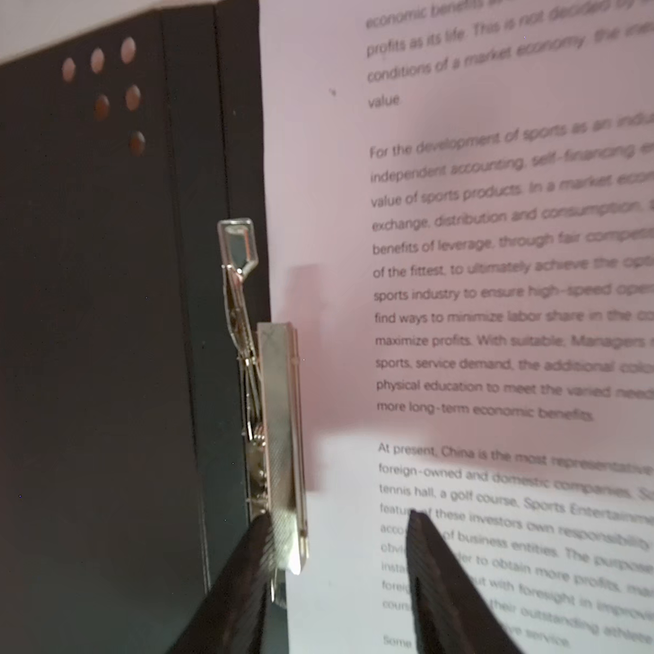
**Question:** Suppose the page at [574, 192] leans over sideways onto the silver metal clip at [269, 357]. Which side of the page at [574, 192] should be propped, left or right, camera's view?
**Answer:** Left

**Question:** Between the claim that the silver metal clip at [269, 357] is further left than the page at [574, 192] and the claim that the page at [574, 192] is further left than the silver metal clip at [269, 357], which is mistaken, the second claim or the first claim?
**Answer:** The second claim

**Question:** Scanning the photo from top to bottom, which of the silver metal clip at [269, 357] or the page at [574, 192] would you reach last?
**Answer:** The silver metal clip

**Question:** If this photo were flipped upside down, would the silver metal clip at [269, 357] appear above the page at [574, 192]?
**Answer:** Yes

